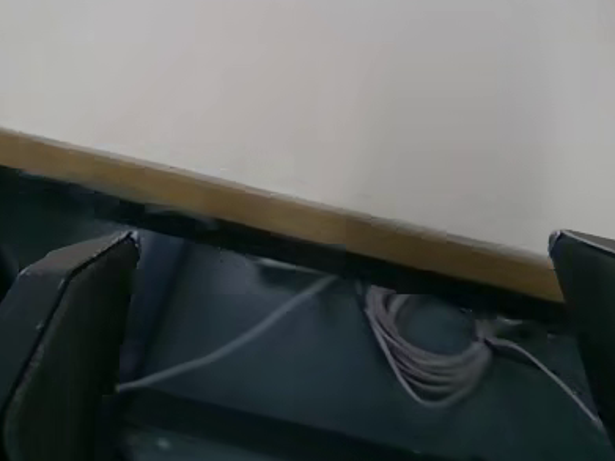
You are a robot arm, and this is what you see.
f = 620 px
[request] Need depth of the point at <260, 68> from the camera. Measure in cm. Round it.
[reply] 18 centimeters, roughly.
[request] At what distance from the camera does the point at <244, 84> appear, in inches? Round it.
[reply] 7 inches, roughly.
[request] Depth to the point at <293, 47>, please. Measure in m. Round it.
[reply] Roughly 0.19 meters from the viewpoint.
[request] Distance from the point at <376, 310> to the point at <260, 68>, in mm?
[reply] Best guess: 665 millimeters.
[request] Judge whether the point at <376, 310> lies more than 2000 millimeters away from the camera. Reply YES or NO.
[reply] NO
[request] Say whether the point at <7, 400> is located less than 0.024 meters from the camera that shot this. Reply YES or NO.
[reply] NO
